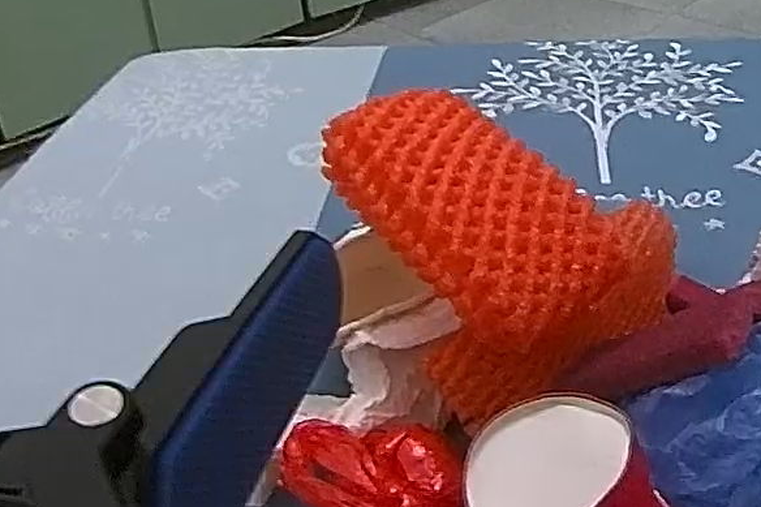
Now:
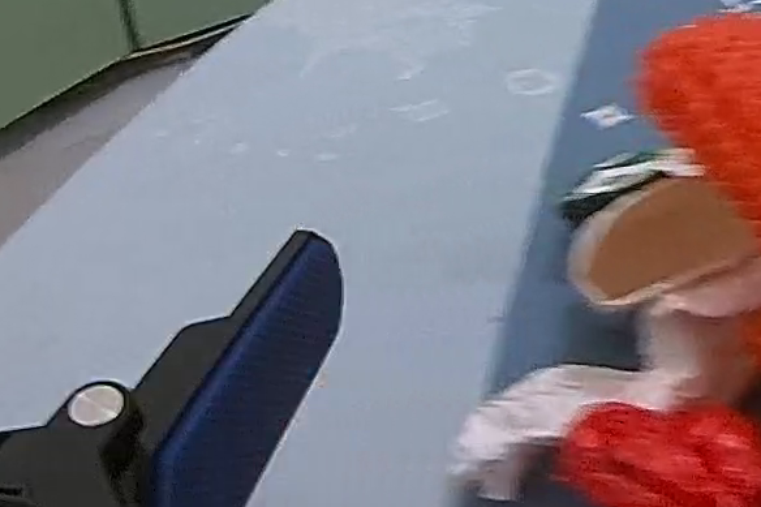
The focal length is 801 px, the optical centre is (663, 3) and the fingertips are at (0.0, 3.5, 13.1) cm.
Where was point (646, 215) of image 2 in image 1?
[365, 266]
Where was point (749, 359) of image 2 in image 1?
[433, 383]
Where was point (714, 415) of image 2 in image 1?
[404, 430]
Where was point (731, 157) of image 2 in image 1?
[384, 216]
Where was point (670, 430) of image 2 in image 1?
[363, 443]
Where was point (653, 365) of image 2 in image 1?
[354, 391]
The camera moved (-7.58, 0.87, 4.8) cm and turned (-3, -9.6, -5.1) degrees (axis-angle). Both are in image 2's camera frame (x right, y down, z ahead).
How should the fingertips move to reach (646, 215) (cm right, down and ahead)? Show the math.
Same point in image 1: (365, 266)
Lens distortion: too large to triangulate
Estimated depth ≈ 24.0 cm
Right of the camera = (x − centre x) × depth / focal length = (646 − 663) × 24.0 / 801 = -0.5 cm
Down from the camera = (y − centre y) × depth / focal length = (215 − 3) × 24.0 / 801 = 6.4 cm
Offset = (right, down, depth) − fingertips = (-0.5, 6.4, 24.0) − (0.0, 3.5, 13.1) = (-0.5, 2.9, 10.9) cm
Is that point where the fingertips would close? no
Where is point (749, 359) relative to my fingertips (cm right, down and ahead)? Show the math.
Same point in image 1: (433, 383)
Lens distortion: too large to triangulate
Estimated depth ≈ 22.3 cm
Right of the camera ≈ 2.6 cm
Down from the camera ≈ 10.7 cm
Offset = (right, down, depth) − fingertips = (2.6, 10.7, 22.3) − (0.0, 3.5, 13.1) = (2.6, 7.2, 9.2) cm
Is that point where the fingertips would close? no
